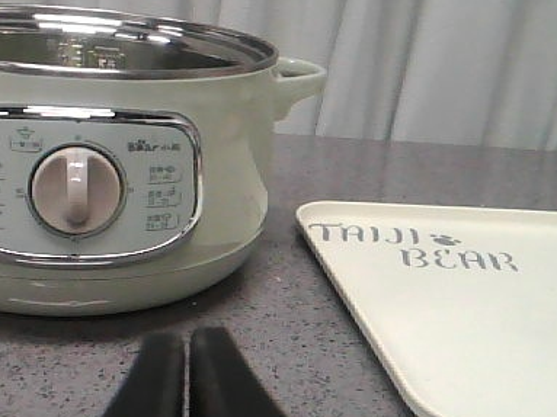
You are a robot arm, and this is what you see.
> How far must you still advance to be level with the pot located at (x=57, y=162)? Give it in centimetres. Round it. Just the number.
19
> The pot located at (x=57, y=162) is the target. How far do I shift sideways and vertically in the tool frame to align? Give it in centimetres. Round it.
5 to the left; 3 down
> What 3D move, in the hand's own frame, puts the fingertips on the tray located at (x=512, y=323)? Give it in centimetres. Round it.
19 to the right; 14 down; 24 forward
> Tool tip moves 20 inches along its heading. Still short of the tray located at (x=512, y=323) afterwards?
No.
